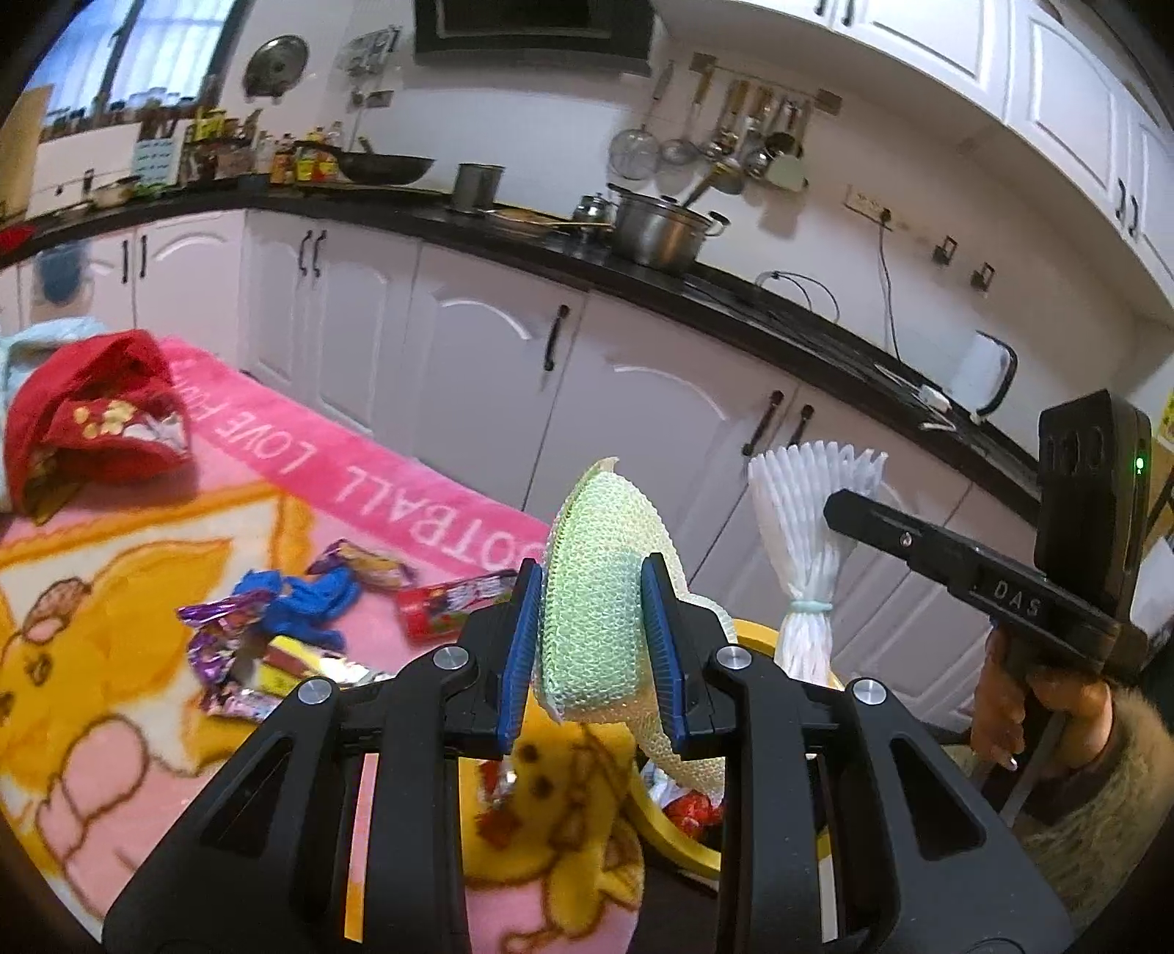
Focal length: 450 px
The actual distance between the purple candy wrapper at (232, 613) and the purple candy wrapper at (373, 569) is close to 4.2 in.
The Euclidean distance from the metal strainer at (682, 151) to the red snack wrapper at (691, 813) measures 56.0 in.
